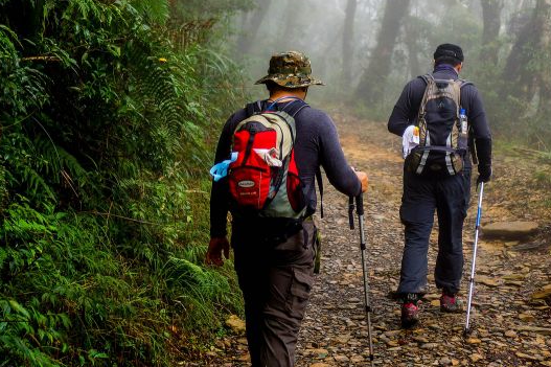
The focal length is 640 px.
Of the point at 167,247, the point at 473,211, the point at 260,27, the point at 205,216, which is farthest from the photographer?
the point at 260,27

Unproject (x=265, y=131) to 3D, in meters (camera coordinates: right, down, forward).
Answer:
(-0.06, -0.30, 3.69)

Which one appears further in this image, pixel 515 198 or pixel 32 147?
pixel 515 198

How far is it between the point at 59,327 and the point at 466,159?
374 cm

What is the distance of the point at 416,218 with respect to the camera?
594 centimetres

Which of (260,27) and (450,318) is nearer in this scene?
(450,318)

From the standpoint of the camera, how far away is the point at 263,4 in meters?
28.9

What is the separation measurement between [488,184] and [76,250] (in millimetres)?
8995

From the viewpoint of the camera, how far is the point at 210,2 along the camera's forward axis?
13383mm

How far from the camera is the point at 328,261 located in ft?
24.9

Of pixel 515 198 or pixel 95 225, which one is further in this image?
pixel 515 198

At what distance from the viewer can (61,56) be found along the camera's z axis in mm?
4731

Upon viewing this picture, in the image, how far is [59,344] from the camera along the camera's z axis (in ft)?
13.5

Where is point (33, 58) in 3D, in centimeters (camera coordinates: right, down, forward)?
(-166, -88, 456)

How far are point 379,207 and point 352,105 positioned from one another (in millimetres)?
13886

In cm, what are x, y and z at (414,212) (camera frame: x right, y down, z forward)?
(132, 28, 596)

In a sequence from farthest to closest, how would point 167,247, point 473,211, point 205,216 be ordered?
point 473,211 → point 205,216 → point 167,247

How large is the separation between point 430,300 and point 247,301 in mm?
2923

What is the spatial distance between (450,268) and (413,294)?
0.56 meters

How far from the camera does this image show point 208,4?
41.3 ft

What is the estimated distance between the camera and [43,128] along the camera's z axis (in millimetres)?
4913

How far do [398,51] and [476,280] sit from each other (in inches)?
795

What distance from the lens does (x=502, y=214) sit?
10.0 m
